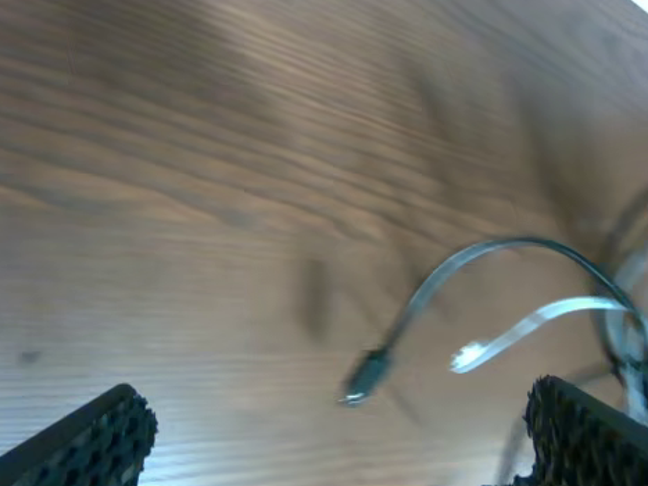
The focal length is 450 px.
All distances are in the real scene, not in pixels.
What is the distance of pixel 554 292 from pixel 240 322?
0.330 meters

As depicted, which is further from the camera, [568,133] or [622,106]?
[622,106]

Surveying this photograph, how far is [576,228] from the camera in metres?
0.471

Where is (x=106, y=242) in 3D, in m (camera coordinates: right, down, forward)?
(-0.112, 0.000, 0.234)

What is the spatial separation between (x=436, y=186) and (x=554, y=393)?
0.293 meters

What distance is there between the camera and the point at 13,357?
0.692ft

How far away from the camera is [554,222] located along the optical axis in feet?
1.474

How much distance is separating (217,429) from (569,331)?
1.215 feet

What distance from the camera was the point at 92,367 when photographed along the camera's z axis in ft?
0.749

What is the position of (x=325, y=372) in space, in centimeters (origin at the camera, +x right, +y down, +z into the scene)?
(0.1, 8.6, 30.0)

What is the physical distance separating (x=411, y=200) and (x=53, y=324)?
0.247 metres

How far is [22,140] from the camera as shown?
0.714 ft

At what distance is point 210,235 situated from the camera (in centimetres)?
26.3

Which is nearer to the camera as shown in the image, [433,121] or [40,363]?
[40,363]

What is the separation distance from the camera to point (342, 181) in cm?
31.4

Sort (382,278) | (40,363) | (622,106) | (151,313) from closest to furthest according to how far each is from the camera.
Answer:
(40,363) → (151,313) → (382,278) → (622,106)

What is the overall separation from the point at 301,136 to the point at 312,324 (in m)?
0.123

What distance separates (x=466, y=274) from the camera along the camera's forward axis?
1.237 feet

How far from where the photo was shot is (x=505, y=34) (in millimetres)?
421

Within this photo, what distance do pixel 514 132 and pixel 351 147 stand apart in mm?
192

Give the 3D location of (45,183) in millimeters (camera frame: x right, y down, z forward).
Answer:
(-135, -29, 221)

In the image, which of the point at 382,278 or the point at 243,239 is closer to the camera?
the point at 243,239

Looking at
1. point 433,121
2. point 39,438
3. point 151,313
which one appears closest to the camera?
point 39,438
